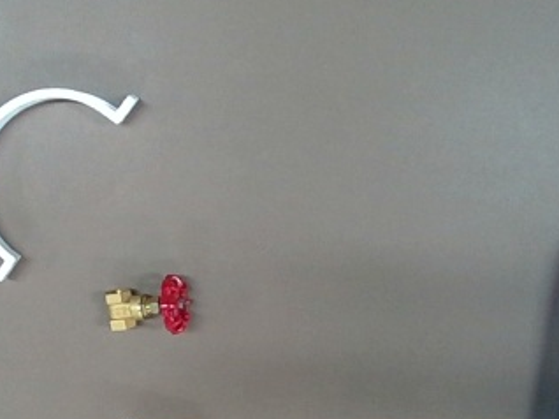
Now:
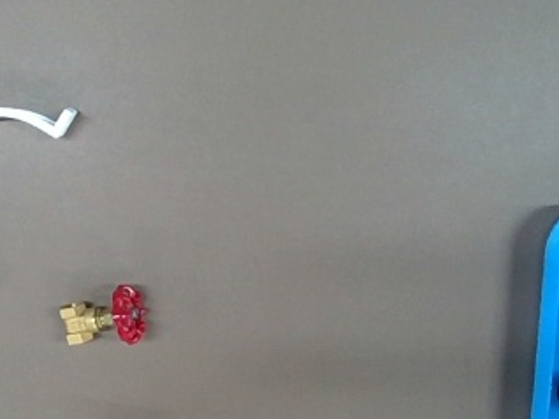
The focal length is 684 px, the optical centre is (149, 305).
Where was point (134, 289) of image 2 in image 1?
[182, 280]
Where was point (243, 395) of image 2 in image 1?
[279, 392]
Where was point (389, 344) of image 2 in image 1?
[428, 352]
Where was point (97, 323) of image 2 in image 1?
[142, 310]
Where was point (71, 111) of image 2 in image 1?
[132, 98]
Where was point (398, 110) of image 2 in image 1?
[457, 121]
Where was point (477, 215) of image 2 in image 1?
[526, 231]
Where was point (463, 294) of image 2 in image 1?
[505, 308]
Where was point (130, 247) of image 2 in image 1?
[180, 238]
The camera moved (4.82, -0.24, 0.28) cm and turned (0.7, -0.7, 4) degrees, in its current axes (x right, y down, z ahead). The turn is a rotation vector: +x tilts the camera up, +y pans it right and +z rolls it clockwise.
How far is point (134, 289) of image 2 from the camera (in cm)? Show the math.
Same point in image 1: (182, 280)
Lens distortion: small
Corrected for the turn = (182, 280) rotated by (-0.7, 0.7, -4) degrees = (189, 286)
Disparity in x = 189 − 134 = 55 px
Pixels from centre = 189 − 149 = 40 px
Depth = (focal length × move right − pixels from centre × move ahead) / disparity = (684 × 4.82 − 40 × 0.28) / 55 = (3296.88 − 11.2) / 55 = 3285.68 / 55 = 59.7 cm
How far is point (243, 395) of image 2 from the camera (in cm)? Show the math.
Same point in image 1: (279, 392)
Lens distortion: small
Corrected for the turn = (279, 392) rotated by (-0.7, 0.7, -4) degrees = (294, 391)
Disparity in x = 294 − 243 = 51 px
Pixels from centre = 294 − 149 = 145 px
Depth = (focal length × move right − pixels from centre × move ahead) / disparity = (684 × 4.82 − 145 × 0.28) / 51 = (3296.88 − 40.6) / 51 = 3256.28 / 51 = 63.8 cm
